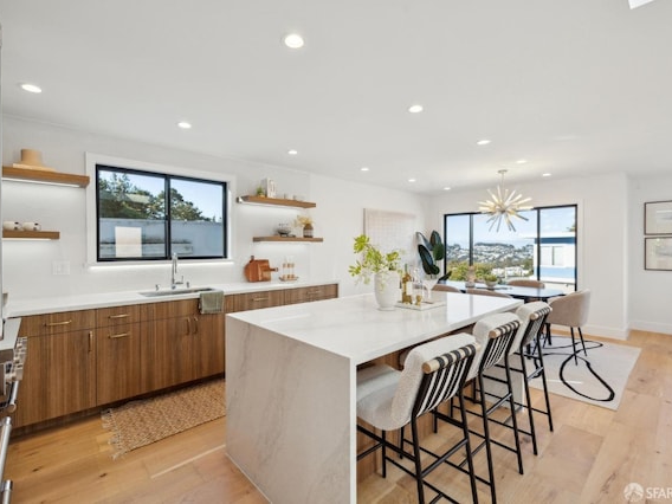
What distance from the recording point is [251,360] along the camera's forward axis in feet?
6.48

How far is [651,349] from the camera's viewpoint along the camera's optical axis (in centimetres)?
470

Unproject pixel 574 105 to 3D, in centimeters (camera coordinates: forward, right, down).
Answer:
(272, 184, -113)

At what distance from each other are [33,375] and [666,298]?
7938 millimetres

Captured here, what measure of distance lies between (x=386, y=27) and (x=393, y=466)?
2523 mm

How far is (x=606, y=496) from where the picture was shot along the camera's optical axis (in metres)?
1.96

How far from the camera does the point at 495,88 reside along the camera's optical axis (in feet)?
7.94

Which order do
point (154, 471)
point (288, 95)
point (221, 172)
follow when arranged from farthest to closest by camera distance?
point (221, 172) > point (288, 95) > point (154, 471)

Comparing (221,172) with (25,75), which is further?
(221,172)

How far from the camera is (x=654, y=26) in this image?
1.78 meters

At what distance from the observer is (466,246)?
7.06 metres

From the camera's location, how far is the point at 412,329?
6.19 ft

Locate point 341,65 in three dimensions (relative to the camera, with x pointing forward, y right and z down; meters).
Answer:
(2.11, 0.03, -1.14)

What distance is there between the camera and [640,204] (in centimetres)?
567

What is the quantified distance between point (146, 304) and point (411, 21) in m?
2.88

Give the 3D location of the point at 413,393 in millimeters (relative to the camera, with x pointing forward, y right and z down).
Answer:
(1426, 317, 582)

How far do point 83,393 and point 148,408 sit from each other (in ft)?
1.66

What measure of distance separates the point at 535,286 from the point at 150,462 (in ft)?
16.7

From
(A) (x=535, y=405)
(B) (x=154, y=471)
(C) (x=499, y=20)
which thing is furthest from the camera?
(A) (x=535, y=405)

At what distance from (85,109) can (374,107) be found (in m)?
2.28

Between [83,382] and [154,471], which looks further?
[83,382]

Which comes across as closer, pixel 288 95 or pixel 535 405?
pixel 288 95

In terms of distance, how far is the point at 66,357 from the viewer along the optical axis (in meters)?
2.57
